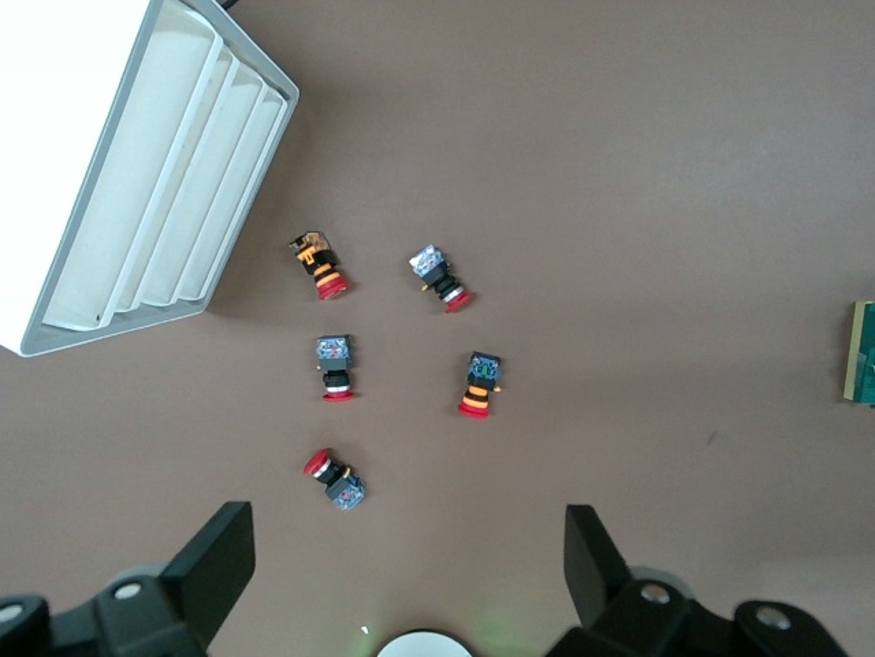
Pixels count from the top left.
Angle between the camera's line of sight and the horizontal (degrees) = 81
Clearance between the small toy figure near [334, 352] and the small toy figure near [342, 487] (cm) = 6.8
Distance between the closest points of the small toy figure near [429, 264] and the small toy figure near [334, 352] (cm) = 10.8
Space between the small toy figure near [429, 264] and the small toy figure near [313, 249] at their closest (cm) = 7.7
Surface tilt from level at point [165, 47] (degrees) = 85
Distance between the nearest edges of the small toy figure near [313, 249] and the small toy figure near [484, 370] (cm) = 16.6
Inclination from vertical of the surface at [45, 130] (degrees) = 88
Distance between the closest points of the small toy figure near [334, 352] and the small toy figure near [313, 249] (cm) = 4.4
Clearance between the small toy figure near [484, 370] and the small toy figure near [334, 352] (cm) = 12.8
